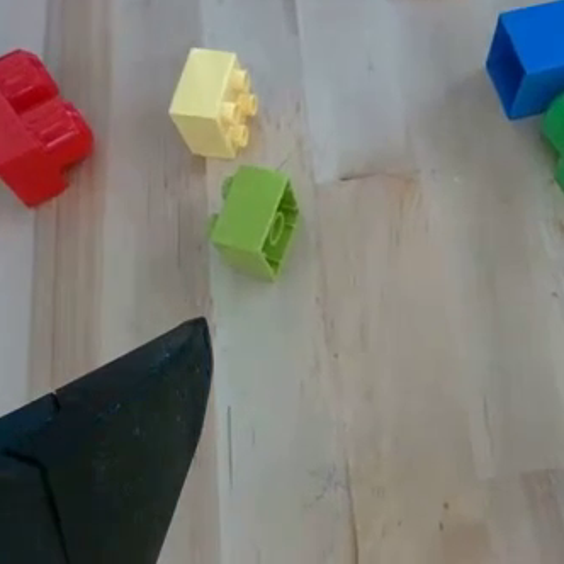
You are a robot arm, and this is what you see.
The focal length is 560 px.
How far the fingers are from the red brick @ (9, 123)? roughly 19.4 cm
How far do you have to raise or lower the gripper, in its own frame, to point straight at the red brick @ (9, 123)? up 2.9 cm
